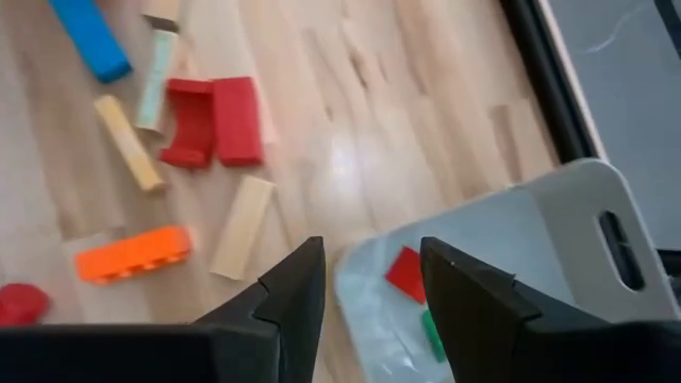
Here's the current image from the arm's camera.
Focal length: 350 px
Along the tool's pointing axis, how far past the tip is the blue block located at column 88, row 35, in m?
~0.19 m.
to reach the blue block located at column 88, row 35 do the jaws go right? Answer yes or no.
No.
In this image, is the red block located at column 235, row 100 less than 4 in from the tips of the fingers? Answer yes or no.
No.
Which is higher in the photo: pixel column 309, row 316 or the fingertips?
The fingertips.
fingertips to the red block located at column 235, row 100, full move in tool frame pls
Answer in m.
0.09 m left, then 0.03 m up, then 0.17 m forward.
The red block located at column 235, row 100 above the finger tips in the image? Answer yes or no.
Yes.
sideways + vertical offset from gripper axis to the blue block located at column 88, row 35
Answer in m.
0.21 m left, then 0.08 m up.
